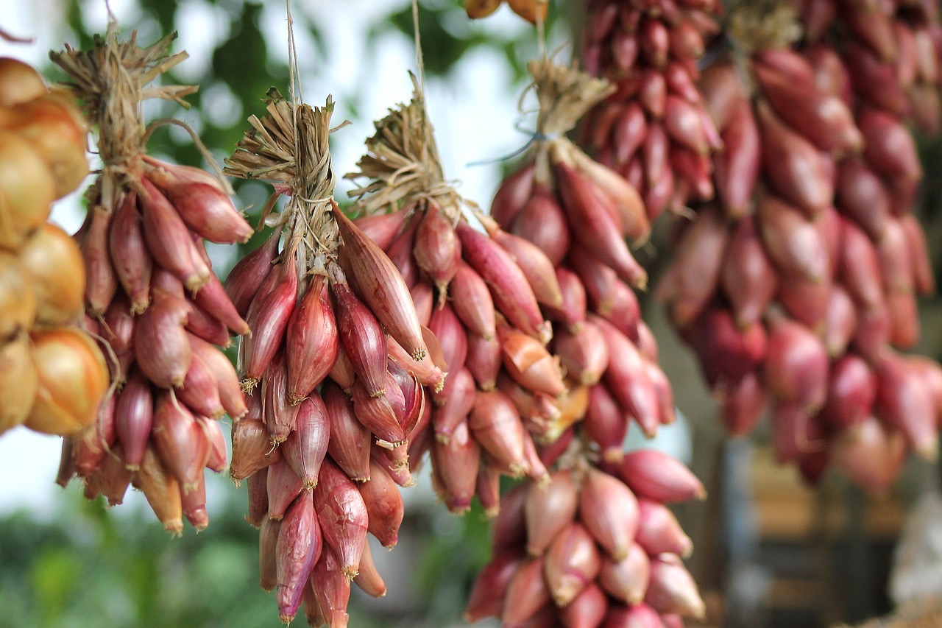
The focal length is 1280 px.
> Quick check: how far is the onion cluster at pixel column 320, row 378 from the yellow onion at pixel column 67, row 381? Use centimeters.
about 18.1 centimetres
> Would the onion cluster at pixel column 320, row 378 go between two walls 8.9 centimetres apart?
no
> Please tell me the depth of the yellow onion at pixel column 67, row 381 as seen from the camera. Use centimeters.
about 77.5 centimetres
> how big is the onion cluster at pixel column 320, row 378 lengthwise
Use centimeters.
about 36.9 centimetres
